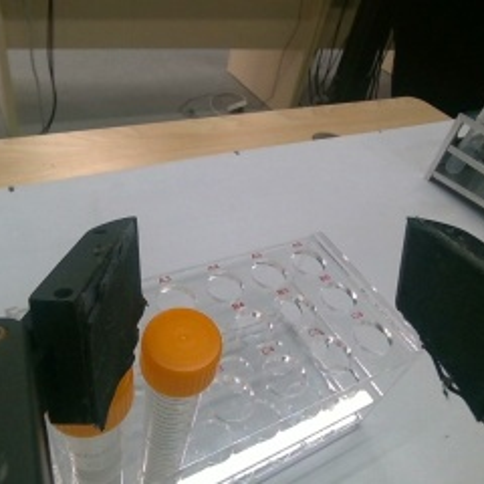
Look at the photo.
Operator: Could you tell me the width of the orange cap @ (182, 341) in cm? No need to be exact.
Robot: 2
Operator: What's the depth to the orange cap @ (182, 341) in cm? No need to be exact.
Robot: 11
